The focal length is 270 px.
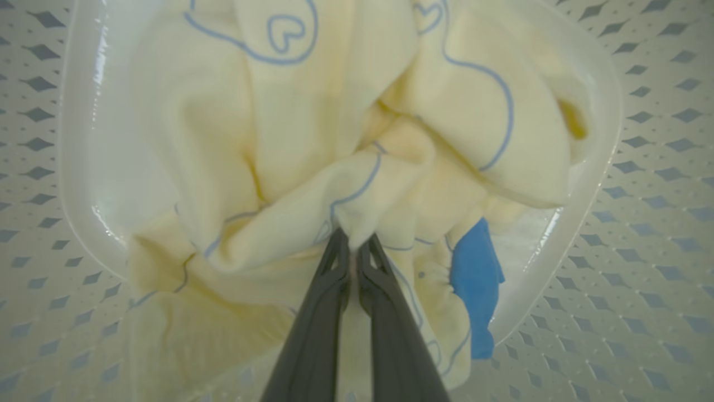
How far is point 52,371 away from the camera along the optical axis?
88 millimetres

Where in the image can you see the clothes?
(312, 140)

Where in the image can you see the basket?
[658,167]

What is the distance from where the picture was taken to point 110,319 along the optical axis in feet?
0.371

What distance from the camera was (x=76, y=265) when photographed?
12.0cm

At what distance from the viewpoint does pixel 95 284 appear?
120mm

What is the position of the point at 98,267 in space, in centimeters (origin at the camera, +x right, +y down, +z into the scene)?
(-12.1, 3.5, 12.7)

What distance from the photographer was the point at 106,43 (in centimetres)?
12.4

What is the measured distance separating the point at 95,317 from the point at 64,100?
0.347 ft

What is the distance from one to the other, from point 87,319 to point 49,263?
3.1 centimetres

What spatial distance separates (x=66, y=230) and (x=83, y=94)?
6.7 centimetres

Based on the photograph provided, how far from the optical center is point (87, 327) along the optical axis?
0.348 feet

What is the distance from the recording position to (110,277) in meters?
0.127

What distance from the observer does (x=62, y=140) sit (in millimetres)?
131

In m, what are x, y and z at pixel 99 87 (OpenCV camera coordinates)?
(-0.125, -0.052, 0.129)
